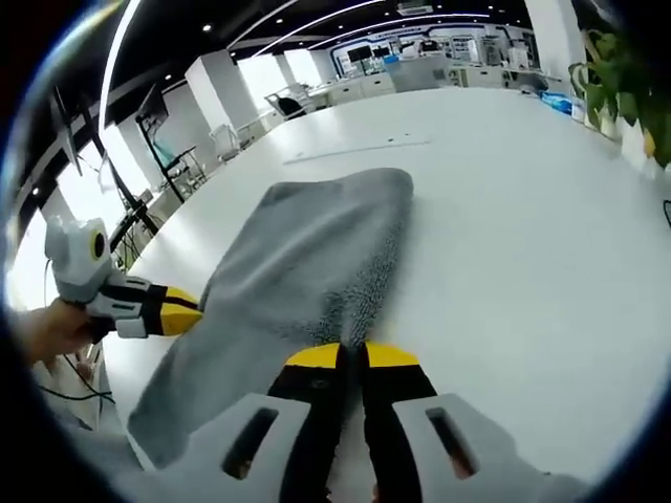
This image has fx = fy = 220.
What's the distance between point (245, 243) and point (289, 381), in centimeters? 17.9 centimeters.
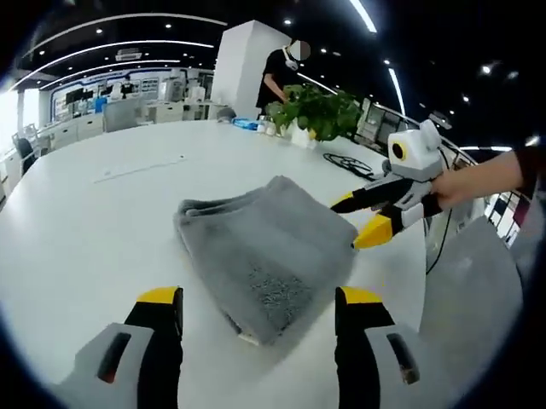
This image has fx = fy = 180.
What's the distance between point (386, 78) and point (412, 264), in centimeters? 518.6 centimeters.
